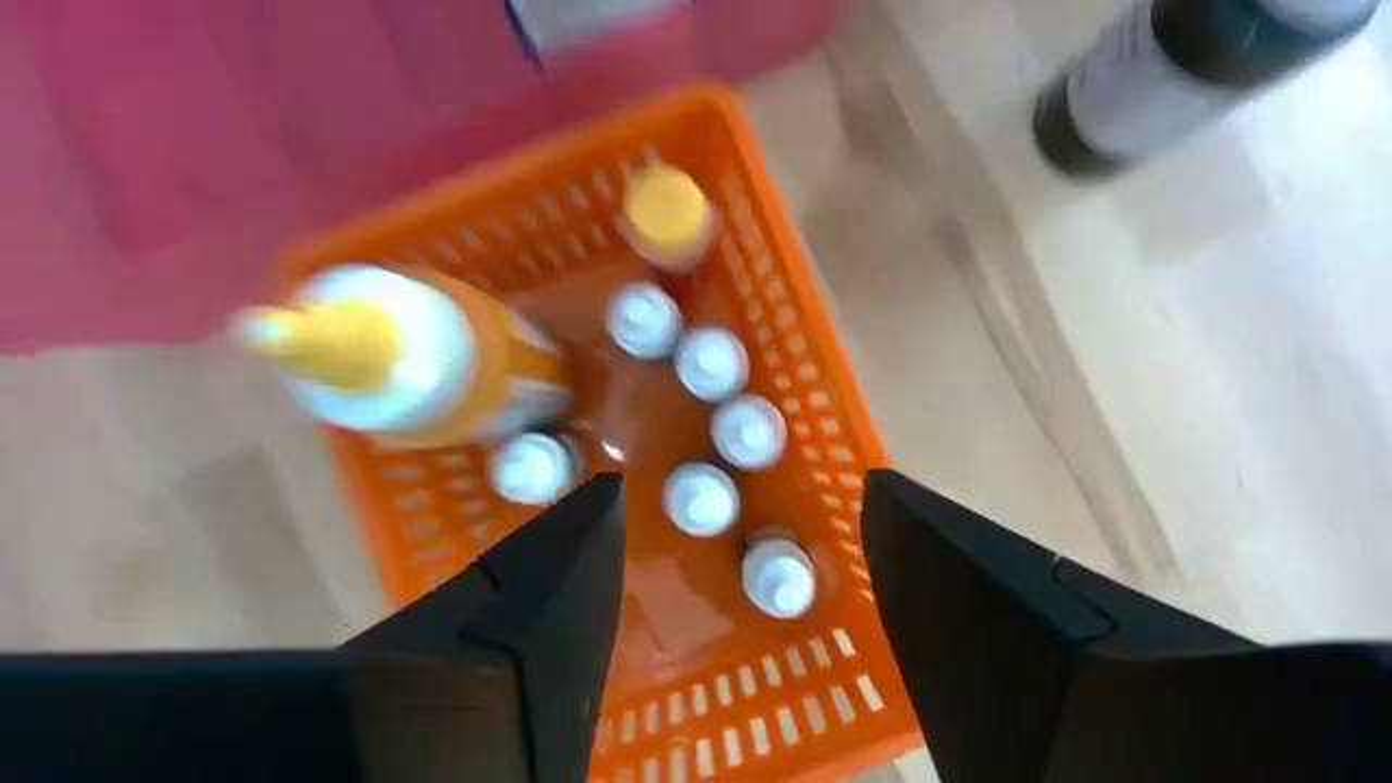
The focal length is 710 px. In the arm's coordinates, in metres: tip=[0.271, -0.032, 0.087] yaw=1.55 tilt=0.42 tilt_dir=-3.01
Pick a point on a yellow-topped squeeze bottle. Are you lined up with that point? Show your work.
Yellow-topped squeeze bottle: pixel (401, 366)
Going straight down, the gripper lands at: (751, 469)
Gap right in the image ≈ -0.057 m
Gap up in the image ≈ 0.022 m
Image right, in the arm's axes = (cos(yaw), sin(yaw)) = (cos(1.55), sin(1.55)) = (0.021, 1.000)
Image up, in the arm's axes = (-sin(yaw), cos(yaw)) = (-1.000, 0.021)
Move = gap right × image right + gap up × image up = -0.057 × (0.021, 1.000) + 0.022 × (-1.000, 0.021) = (-0.023, -0.057) m
Target = tip + move = (0.271, -0.032) + (-0.023, -0.057) = (0.248, -0.089) m
Distance to move = √((-0.023)² + (-0.057)²) = 0.061 m
Lined up (within 0.02 m)? 0.061 ≥ 0.02, so no
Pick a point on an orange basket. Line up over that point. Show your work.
Orange basket: pixel (821, 651)
Going straight down, the gripper lands at: (751, 469)
Gap right in the image ≈ 0.019 m
Gap up in the image ≈ -0.049 m
Image right, in the arm's axes = (cos(yaw), sin(yaw)) = (cos(1.55), sin(1.55)) = (0.021, 1.000)
Image up, in the arm's axes = (-sin(yaw), cos(yaw)) = (-1.000, 0.021)
Move = gap right × image right + gap up × image up = 0.019 × (0.021, 1.000) + (-0.049) × (-1.000, 0.021) = (0.049, 0.018) m
Target = tip + move = (0.271, -0.032) + (0.049, 0.018) = (0.320, -0.014) m
Distance to move = √(0.049² + 0.018²) = 0.052 m
Lined up before the move (within 0.02 m)? 0.052 ≥ 0.02, so no
